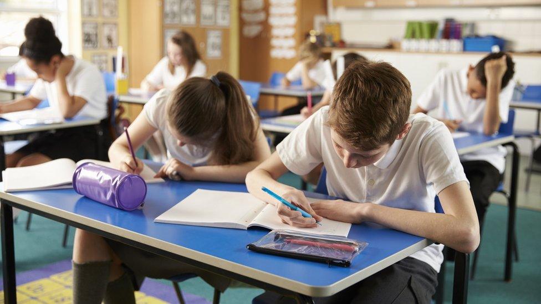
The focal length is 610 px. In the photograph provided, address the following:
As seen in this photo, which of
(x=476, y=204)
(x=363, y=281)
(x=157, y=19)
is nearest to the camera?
(x=363, y=281)

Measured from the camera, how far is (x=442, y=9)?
6.78 metres

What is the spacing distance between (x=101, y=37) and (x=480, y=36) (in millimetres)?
4019

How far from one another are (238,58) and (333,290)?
718cm

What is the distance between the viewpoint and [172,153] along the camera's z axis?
2191 millimetres

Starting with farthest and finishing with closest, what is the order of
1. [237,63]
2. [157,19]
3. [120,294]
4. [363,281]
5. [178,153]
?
[237,63]
[157,19]
[178,153]
[120,294]
[363,281]

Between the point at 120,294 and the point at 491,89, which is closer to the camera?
the point at 120,294

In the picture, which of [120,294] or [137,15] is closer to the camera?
[120,294]

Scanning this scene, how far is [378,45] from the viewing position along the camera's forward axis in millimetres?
7129

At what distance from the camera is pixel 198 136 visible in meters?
1.85

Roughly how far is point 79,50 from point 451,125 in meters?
4.67

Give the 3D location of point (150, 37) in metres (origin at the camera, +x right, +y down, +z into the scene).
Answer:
(-1.34, -1.27, 6.83)

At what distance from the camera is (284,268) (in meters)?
1.14

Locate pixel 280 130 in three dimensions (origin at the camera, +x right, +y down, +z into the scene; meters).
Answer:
(0.05, -0.11, 3.00)

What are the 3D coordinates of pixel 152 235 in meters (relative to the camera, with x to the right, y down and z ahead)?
(-0.26, 0.18, 1.34)

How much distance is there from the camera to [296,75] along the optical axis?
19.1ft

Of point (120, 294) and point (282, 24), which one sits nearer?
point (120, 294)

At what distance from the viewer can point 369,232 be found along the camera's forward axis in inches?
55.3

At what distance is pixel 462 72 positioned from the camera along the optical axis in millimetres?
3182

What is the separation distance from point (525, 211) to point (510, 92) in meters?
1.34

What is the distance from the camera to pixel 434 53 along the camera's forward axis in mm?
6582

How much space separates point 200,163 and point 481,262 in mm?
1774

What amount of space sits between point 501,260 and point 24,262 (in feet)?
7.97
